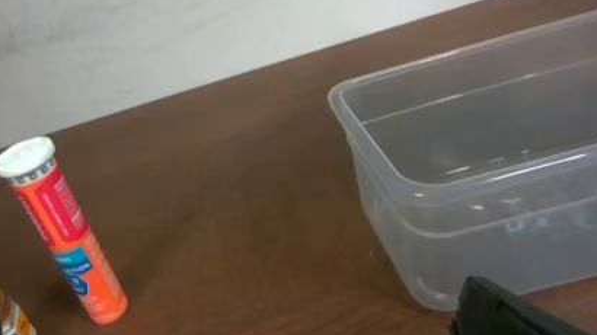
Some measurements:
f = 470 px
In the image, the sideways direction toward the white cap at pixel (25, 158) for the gripper is left.
best vertical move in the frame to get away from the small round yellow jar: up
The gripper backs away from the small round yellow jar by moving to the right.
The answer for where the white cap at pixel (25, 158) is vertically in the image relative to the small round yellow jar is up.
